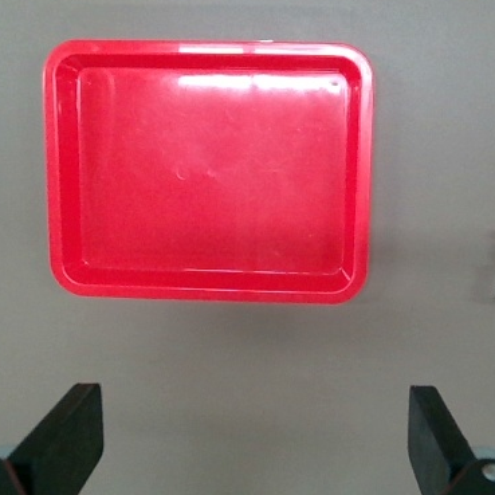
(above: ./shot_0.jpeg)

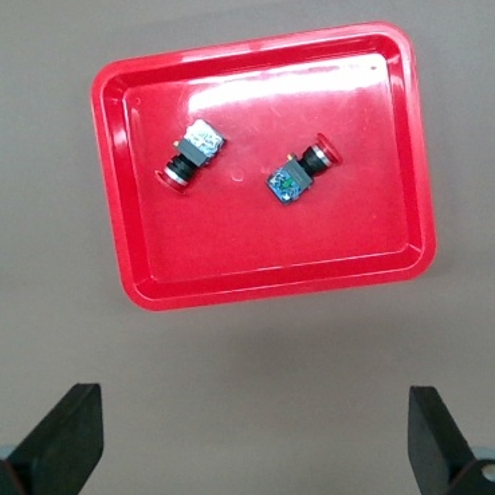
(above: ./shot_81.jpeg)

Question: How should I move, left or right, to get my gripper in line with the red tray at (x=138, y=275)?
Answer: left

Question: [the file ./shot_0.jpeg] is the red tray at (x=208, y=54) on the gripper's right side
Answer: no

